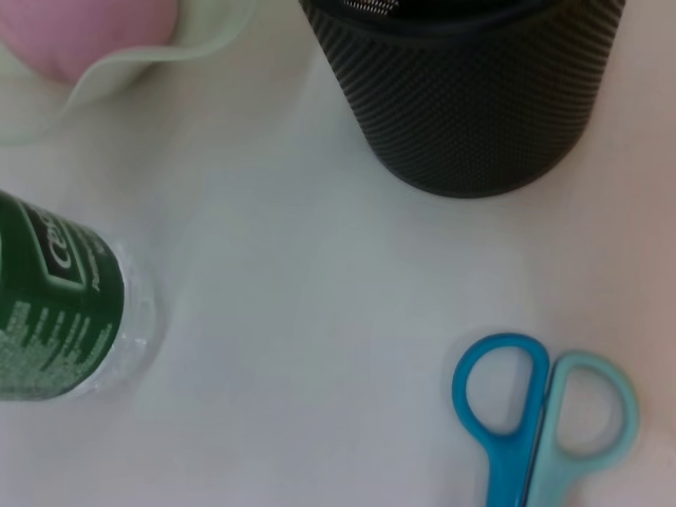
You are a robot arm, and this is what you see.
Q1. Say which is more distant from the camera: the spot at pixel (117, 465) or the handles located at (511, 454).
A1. spot at pixel (117, 465)

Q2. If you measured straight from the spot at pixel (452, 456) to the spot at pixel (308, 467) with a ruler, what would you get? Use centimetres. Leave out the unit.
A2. 4.6

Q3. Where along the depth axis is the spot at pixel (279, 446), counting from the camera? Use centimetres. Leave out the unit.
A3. 21.0

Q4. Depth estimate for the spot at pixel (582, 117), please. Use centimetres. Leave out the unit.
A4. 19.3

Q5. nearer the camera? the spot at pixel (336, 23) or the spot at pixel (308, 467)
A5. spot at pixel (336, 23)

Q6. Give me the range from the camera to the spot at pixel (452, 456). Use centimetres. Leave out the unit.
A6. 19.7

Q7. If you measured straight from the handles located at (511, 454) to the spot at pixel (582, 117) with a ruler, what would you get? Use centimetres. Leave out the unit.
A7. 10.2

